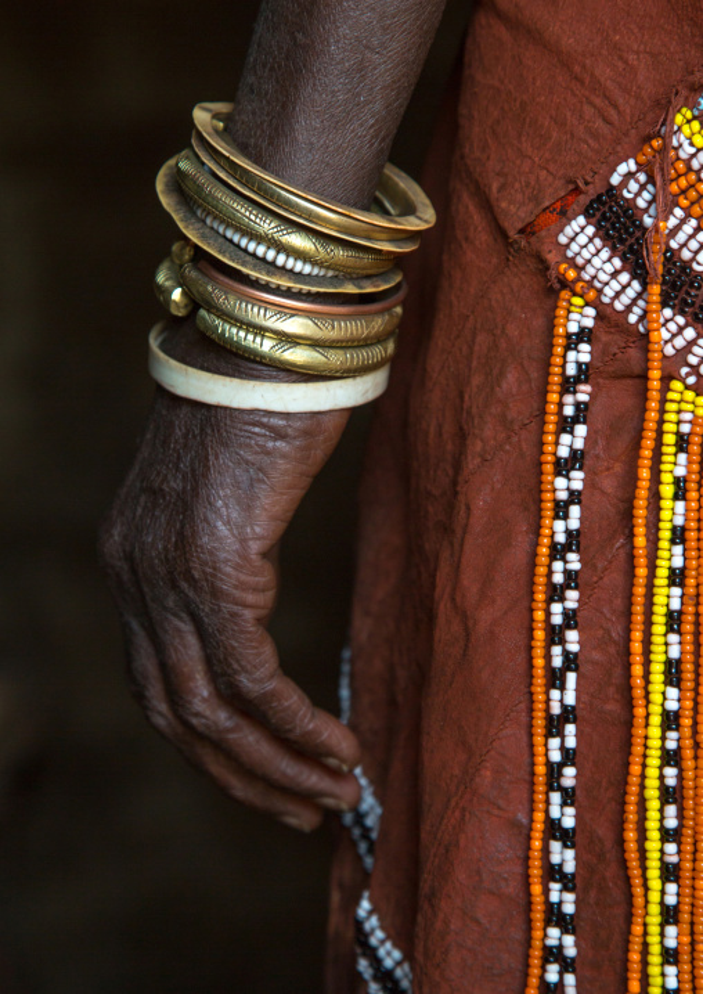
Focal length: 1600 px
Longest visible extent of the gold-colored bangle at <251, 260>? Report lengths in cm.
Estimated 7.5 centimetres.

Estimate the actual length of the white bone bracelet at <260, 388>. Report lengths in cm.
Looks like 7.2 centimetres.

